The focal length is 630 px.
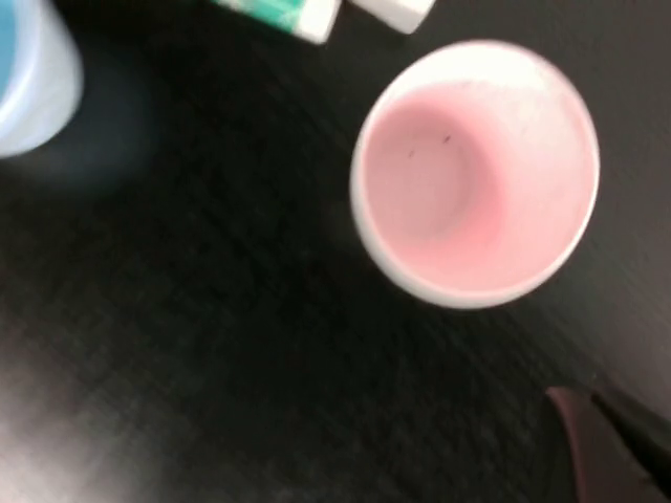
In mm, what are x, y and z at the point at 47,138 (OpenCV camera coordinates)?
(-114, -49, 261)

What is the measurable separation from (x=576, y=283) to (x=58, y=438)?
23.4 cm

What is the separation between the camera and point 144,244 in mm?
267

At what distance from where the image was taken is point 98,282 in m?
0.266

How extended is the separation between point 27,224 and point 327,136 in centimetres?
13.0

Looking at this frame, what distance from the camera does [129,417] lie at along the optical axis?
271mm

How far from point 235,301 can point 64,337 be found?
72 mm

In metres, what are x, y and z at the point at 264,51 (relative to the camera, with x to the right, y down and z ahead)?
(-0.026, -0.088, 0.269)

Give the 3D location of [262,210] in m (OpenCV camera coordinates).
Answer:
(-0.028, -0.021, 0.272)

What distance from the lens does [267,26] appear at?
0.269m

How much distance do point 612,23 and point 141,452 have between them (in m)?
0.276

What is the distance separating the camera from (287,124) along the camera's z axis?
0.888 ft

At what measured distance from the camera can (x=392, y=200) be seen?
0.275 metres

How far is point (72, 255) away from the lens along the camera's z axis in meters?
0.265

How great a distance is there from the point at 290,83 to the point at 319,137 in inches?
1.02

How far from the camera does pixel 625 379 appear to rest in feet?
0.967

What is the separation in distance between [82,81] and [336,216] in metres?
0.118

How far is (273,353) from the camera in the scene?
27.4 centimetres
